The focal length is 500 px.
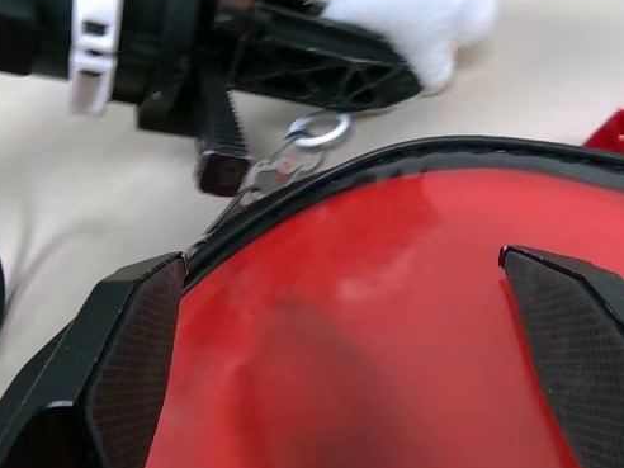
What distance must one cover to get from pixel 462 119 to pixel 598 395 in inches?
4.26

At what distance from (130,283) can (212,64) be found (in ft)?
0.277

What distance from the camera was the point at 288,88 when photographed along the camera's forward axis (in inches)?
6.14

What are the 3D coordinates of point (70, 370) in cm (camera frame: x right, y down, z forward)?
(-3.0, 1.7, 6.1)

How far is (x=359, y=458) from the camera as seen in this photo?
9.8 cm

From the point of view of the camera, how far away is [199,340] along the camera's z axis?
11.3 centimetres

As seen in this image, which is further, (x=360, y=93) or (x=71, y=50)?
(x=360, y=93)

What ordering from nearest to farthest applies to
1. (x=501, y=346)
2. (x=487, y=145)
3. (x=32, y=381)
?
1. (x=32, y=381)
2. (x=501, y=346)
3. (x=487, y=145)

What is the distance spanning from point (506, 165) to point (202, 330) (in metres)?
0.088

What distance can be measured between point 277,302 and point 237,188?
32 millimetres

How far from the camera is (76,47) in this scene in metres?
0.117

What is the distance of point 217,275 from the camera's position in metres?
0.123

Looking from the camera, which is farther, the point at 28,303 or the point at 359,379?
the point at 28,303

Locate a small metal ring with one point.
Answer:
[318,130]

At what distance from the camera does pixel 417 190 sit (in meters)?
0.135

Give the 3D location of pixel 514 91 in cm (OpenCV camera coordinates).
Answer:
(6.7, -4.7, 16.6)

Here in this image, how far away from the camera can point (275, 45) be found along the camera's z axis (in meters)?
0.140

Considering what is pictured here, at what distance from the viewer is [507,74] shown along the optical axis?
0.567 feet
